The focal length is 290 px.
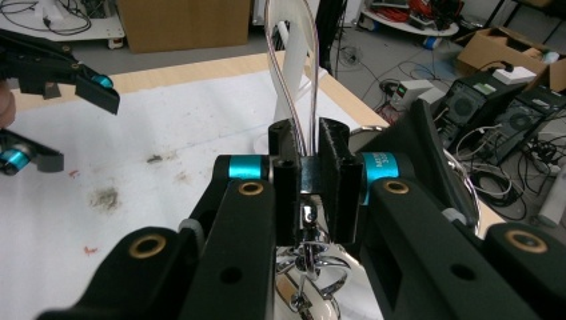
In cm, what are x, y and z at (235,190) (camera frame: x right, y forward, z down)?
(-1.2, 7.5, 0.8)

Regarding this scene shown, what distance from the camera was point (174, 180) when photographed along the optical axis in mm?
313

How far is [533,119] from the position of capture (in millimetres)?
1257

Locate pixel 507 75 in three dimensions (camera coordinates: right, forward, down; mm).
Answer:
(1035, 1323, -388)

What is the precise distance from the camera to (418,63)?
7.396 feet

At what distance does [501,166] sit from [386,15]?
1674 mm

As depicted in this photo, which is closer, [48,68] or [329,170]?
[329,170]

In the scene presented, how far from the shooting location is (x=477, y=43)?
2044 mm

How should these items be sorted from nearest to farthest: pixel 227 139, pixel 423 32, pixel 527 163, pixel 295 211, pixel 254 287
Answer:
pixel 254 287, pixel 295 211, pixel 227 139, pixel 527 163, pixel 423 32

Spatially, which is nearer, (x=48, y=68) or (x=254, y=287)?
(x=254, y=287)

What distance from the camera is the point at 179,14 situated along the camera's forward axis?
1.728 metres

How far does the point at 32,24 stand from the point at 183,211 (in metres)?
2.033

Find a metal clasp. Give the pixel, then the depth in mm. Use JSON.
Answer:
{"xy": [309, 256], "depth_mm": 104}

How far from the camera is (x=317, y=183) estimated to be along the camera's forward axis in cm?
10.8

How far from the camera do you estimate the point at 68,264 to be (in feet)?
0.776

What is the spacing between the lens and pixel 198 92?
43.3 centimetres

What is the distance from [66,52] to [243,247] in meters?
0.300

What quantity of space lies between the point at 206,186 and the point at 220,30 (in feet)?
6.089
